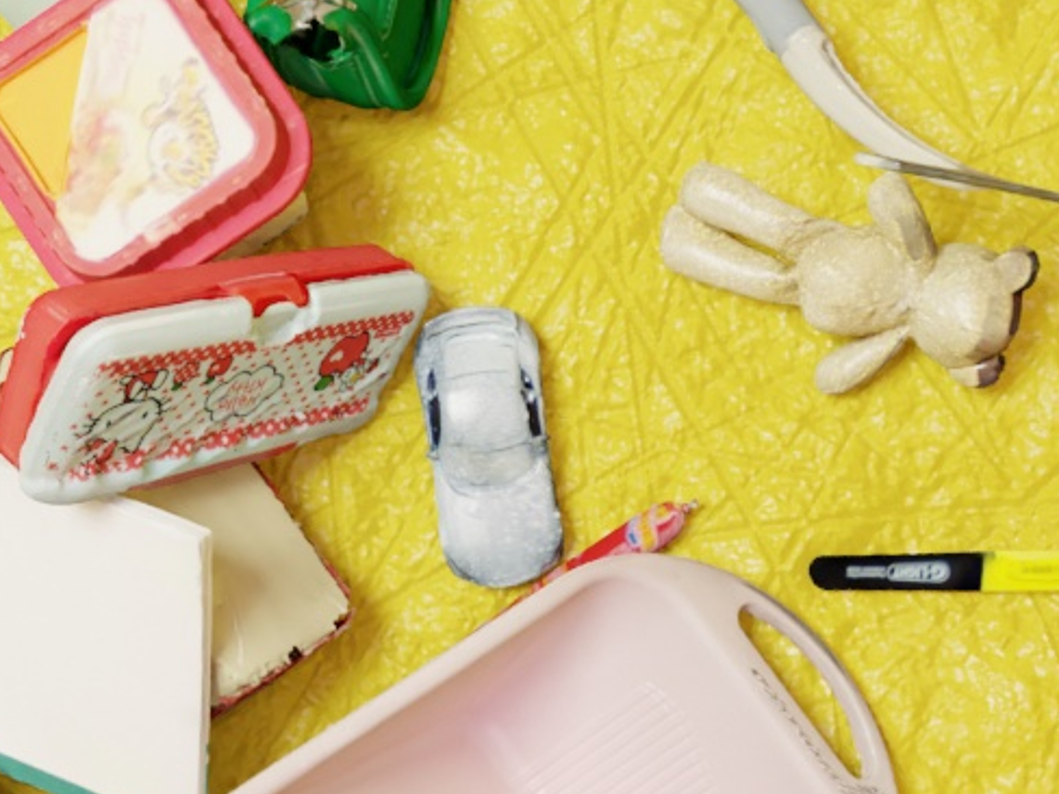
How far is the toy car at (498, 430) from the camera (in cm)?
85.2
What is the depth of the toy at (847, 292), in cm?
83.6
